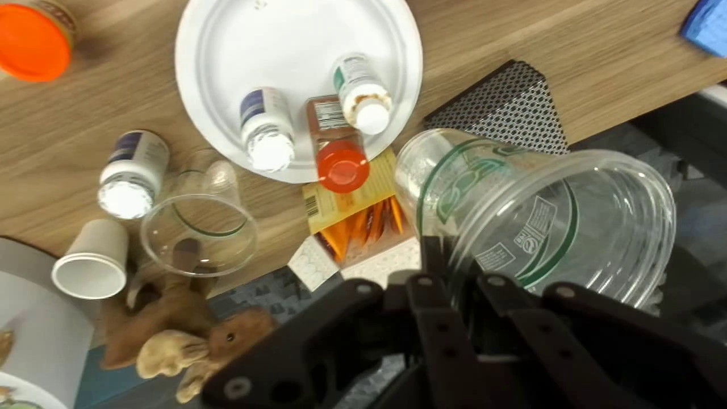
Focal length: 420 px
Discarding the one that sits higher in the picture, which of the white bottle at (364, 95) or the white paper cup is kept?
1. the white paper cup
2. the white bottle
Answer: 1
If the arm is centered on the white bottle at (364, 95) and needs to be centered on the white paper cup, does it move right or left in the camera view?
1. left
2. right
Answer: 1
If a tracker's offset is estimated x minus true x (rightward positive), and it put the estimate on the white paper cup when the truth was the white bottle at (364, 95), is the offset negative or positive?
1. negative
2. positive
Answer: 1
